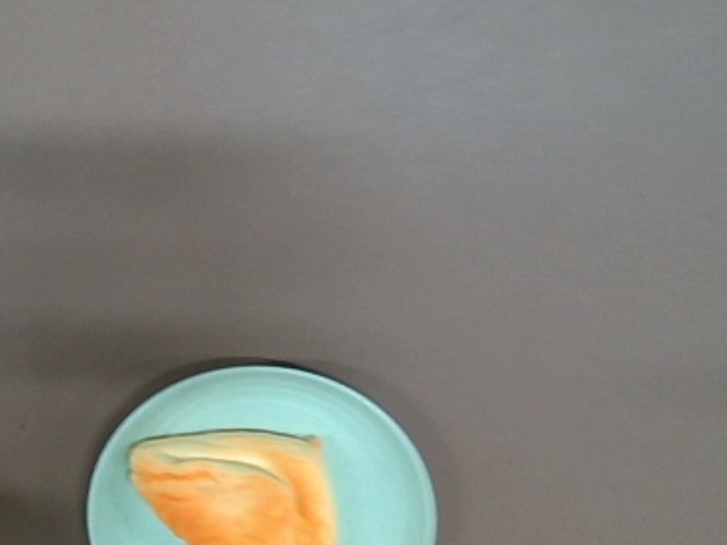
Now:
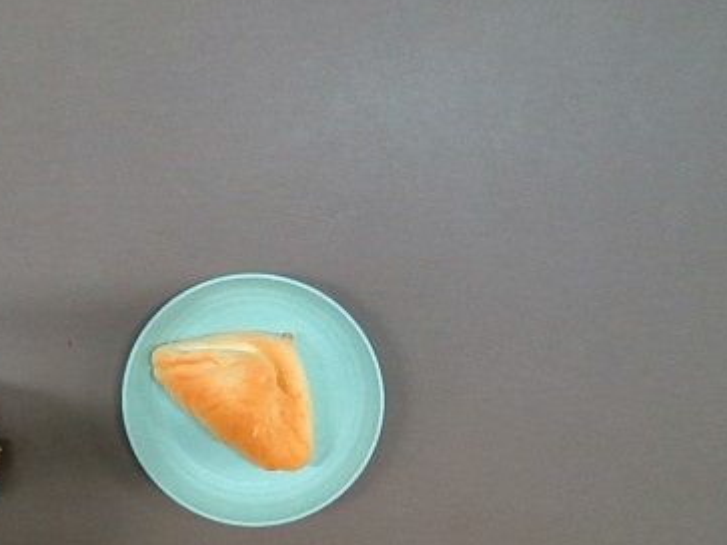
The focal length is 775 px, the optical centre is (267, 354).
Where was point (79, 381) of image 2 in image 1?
[33, 471]
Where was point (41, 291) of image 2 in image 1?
out of view
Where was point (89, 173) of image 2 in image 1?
[54, 206]
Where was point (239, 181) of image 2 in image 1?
[262, 232]
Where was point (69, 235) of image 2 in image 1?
[24, 287]
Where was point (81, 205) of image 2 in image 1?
[41, 249]
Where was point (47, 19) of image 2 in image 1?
out of view
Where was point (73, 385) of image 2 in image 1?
[25, 478]
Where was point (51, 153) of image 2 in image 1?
[1, 175]
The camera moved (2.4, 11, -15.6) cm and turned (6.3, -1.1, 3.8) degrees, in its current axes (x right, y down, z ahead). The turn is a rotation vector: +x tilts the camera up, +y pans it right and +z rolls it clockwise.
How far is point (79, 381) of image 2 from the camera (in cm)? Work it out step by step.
Match in image 1: (33, 471)
Lens distortion: small
Without the rotation = (33, 471) rotated by (-6.3, 1.1, -3.8) degrees = (55, 574)
Parallax in y = 574 - 381 = 193 px
Pixels from centre = 574 - 354 = 220 px
Depth = (focal length × move down - pixels from centre × move ahead) / parallax = (775 × 11 - 220 × (-15.6)) / 193 = (8525 - (-3432)) / 193 = 11957 / 193 = 62.0 cm
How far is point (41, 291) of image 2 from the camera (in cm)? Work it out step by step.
Match in image 1: out of view, so can't triangulate
Depth ≈ 59.9 cm
